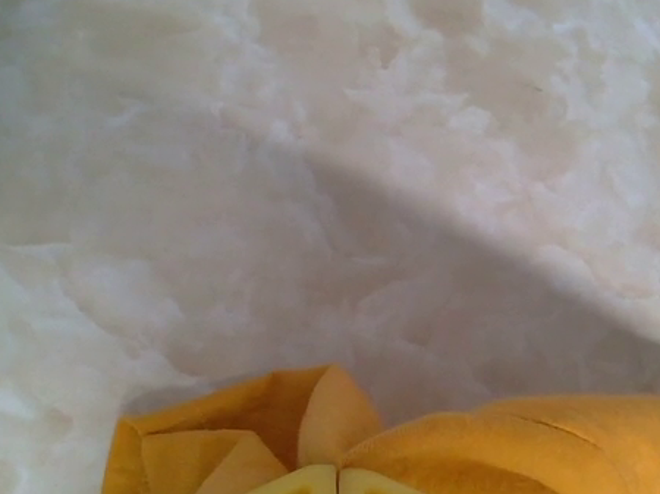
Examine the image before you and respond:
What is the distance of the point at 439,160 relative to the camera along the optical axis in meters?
0.264

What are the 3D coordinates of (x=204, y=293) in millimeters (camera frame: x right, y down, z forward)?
(-50, 19, 230)

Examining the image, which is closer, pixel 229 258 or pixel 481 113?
pixel 229 258

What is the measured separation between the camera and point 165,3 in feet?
0.846

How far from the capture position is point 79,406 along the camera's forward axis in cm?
21.1

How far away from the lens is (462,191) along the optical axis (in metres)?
0.262

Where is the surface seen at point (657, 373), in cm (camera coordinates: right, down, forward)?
(15.1, 5.8, 25.9)

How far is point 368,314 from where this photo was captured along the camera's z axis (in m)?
0.240

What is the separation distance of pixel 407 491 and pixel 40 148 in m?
0.212

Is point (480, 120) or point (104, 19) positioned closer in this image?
point (104, 19)

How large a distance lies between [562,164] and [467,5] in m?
0.090

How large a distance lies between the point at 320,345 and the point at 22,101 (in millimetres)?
155

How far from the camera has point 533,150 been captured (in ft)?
0.900

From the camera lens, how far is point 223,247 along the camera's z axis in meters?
0.236

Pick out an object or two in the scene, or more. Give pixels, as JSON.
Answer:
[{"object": "sleeve hem", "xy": [314, 430]}, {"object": "t-shirt", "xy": [607, 474]}]

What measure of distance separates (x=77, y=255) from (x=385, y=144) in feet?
0.450

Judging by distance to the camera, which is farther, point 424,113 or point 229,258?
point 424,113

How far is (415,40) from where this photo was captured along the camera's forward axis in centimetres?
27.7
